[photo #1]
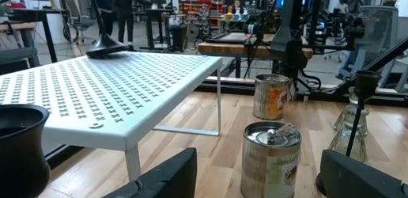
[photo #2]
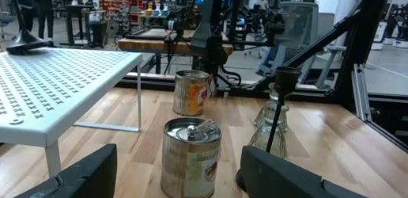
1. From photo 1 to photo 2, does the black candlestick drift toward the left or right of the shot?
left
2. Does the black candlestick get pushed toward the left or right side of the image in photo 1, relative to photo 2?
right
